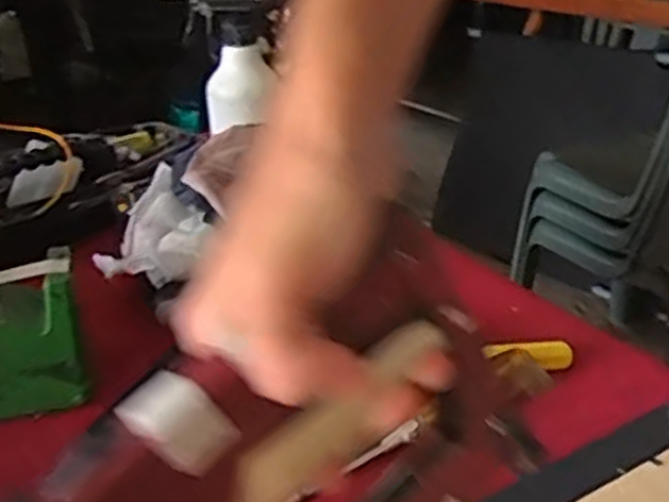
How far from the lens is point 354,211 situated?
24.6 centimetres

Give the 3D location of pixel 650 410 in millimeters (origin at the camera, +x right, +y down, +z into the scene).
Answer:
(196, 98, 520)

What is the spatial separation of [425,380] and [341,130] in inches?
3.68

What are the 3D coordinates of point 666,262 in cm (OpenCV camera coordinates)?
(60.8, 1.8, 152.2)

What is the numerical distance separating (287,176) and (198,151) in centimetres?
49.5

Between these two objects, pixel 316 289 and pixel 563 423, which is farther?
pixel 563 423

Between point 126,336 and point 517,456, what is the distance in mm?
394

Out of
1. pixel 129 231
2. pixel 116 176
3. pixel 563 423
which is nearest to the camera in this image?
pixel 563 423

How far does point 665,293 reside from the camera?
1578 mm

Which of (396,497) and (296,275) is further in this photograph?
(396,497)

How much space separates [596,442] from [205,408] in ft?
1.00

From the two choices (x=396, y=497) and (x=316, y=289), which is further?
(x=396, y=497)

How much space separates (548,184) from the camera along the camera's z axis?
5.353ft

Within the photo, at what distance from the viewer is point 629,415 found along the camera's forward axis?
517 millimetres

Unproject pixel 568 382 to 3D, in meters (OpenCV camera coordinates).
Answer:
(0.157, 0.087, 0.562)

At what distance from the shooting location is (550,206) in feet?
5.35

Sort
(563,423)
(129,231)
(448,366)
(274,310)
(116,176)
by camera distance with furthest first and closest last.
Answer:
(116,176), (129,231), (563,423), (448,366), (274,310)

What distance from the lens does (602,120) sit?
2.72m

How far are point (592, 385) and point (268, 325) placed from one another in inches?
15.14

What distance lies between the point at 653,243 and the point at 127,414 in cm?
139.6

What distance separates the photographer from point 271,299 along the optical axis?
23.1 cm

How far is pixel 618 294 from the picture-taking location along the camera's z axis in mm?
2102

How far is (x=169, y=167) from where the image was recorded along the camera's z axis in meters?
0.73
